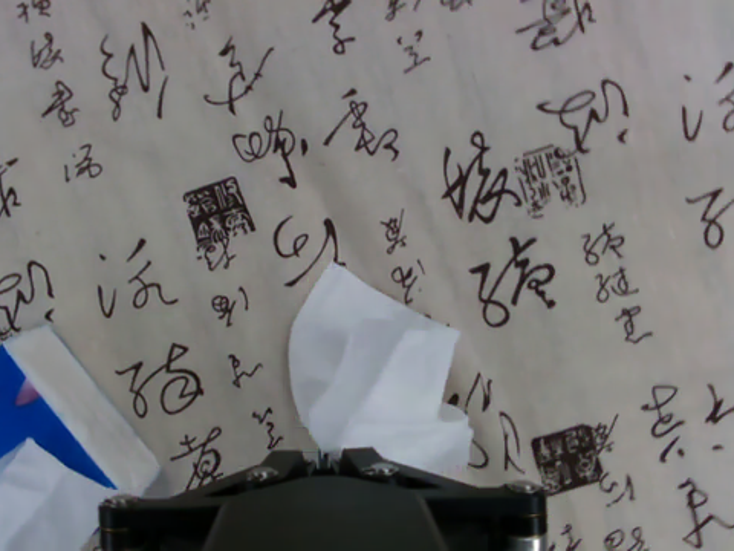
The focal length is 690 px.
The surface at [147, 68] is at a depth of 33.0 cm.
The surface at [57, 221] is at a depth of 33.4 cm.
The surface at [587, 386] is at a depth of 33.5 cm.
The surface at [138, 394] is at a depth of 33.6 cm.
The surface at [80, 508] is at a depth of 27.8 cm.
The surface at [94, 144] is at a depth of 33.2 cm.
